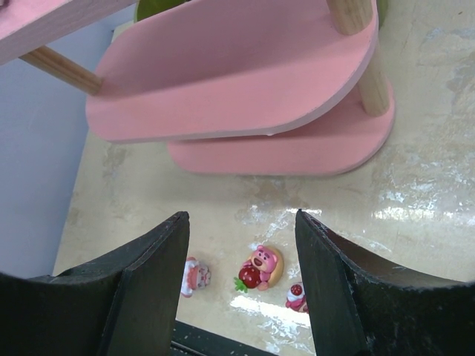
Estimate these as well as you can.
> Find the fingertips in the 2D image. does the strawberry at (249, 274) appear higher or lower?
lower
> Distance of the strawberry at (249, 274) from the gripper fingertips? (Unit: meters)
about 0.260 meters
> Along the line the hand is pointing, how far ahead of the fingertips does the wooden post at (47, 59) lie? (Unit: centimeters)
about 26.6 centimeters
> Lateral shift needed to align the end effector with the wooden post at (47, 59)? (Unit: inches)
left by 9.6 inches
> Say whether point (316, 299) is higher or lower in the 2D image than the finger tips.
lower
